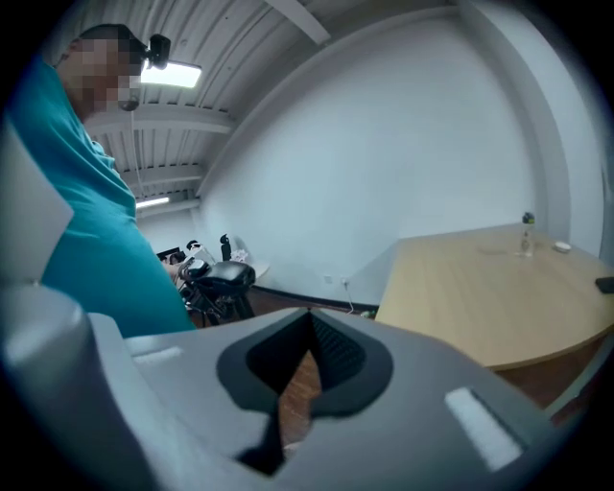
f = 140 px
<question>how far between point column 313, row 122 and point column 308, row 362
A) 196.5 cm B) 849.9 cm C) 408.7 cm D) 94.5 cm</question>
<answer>A</answer>
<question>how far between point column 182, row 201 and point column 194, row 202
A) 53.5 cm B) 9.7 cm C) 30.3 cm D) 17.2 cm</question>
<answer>C</answer>
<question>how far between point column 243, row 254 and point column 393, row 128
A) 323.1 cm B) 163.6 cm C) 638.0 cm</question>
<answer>B</answer>
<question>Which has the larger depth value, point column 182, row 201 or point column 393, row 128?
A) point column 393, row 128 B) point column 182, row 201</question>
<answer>B</answer>
